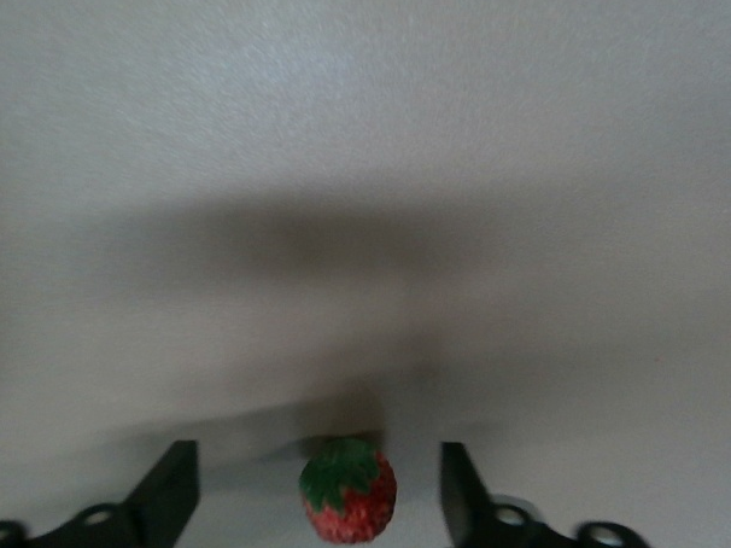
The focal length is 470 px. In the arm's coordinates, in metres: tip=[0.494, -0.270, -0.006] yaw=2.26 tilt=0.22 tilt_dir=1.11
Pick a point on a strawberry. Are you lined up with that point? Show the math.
Strawberry: at (348, 490)
Where the gripper would land: (319, 457)
Error right in the picture ~ 0.007 m
Error up in the picture ~ 0.007 m, after correcting for the viewing angle (in raw pixels, the point is below the landing spot)
Picture right, in the arm's axes = (cos(yaw), sin(yaw)) = (cos(2.26), sin(2.26)) = (-0.636, 0.772)
Picture up, in the arm's axes = (-sin(yaw), cos(yaw)) = (-0.772, -0.636)
Move = error right * picture right + error up * picture up = 0.007 * (-0.636, 0.772) + 0.007 * (-0.772, -0.636) = (-0.010, 0.001) m
Target = tip + move = (0.494, -0.270) + (-0.010, 0.001) = (0.484, -0.269) m
Length of the move = sqrt((-0.010)**2 + 0.001**2) = 0.010 m
Lined up (within 0.02 m)? 0.010 < 0.02, so yes
